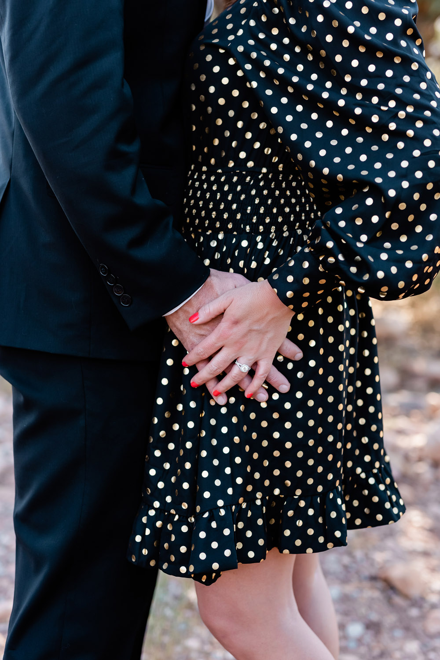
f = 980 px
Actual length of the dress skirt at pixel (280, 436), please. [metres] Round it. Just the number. 0.5
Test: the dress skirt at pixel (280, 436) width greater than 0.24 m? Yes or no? Yes
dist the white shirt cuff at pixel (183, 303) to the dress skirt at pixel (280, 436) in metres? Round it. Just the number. 0.2
